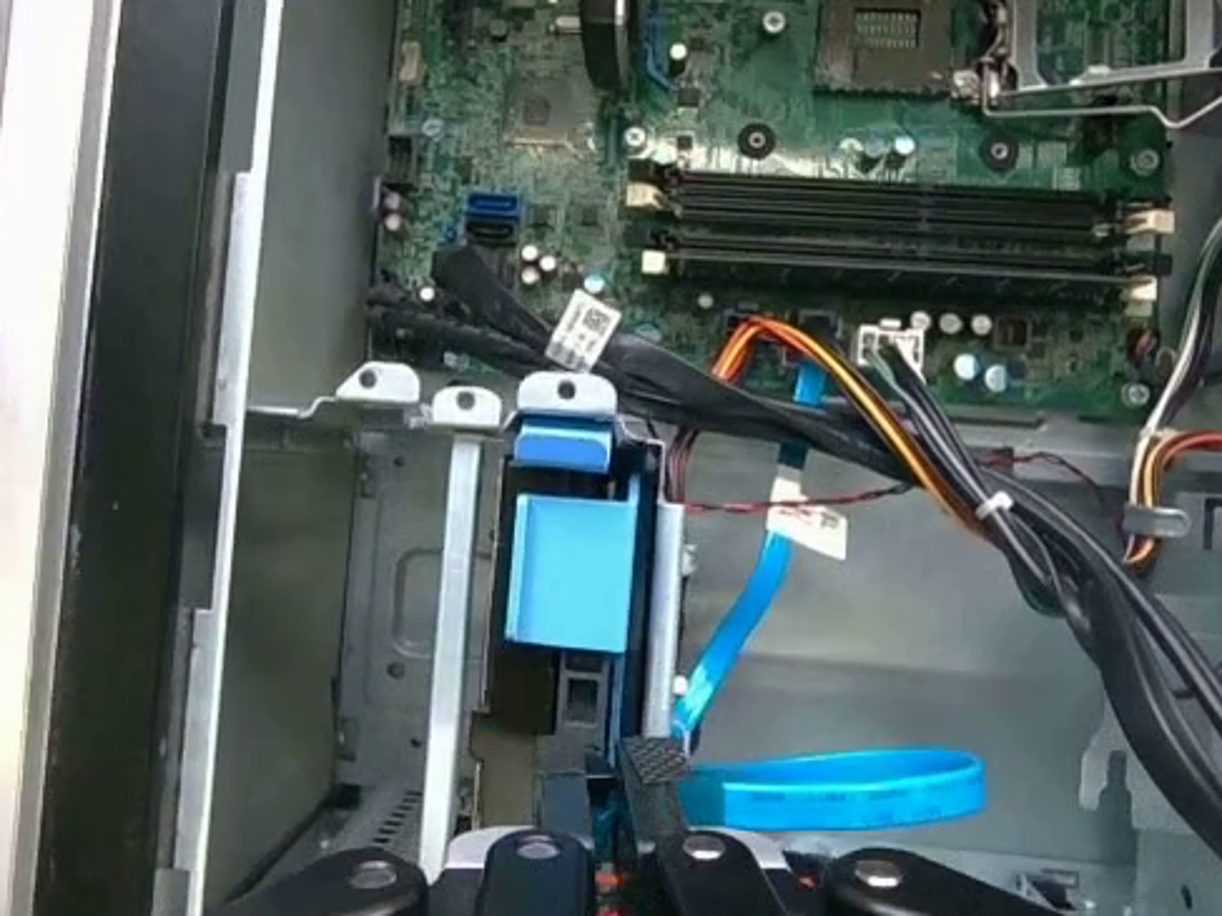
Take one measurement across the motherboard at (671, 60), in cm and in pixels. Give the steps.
Real span: about 24.0 cm
Edges: (401, 33), (1172, 110)
Span in the image = sqrt((1172 - 401)^2 + (110 - 33)^2) = 775 px
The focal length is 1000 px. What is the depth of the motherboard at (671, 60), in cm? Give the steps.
Distance from the camera = focal length * real span / span in the image = 1000 * 24.0 / 775 = 31.0 cm
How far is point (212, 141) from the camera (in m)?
0.17
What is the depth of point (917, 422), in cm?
26.0
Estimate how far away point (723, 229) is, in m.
0.31
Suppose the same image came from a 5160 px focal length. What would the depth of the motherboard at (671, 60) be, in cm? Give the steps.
Distance from the camera = focal length * real span / span in the image = 5160 * 24.0 / 775 = 159.8 cm
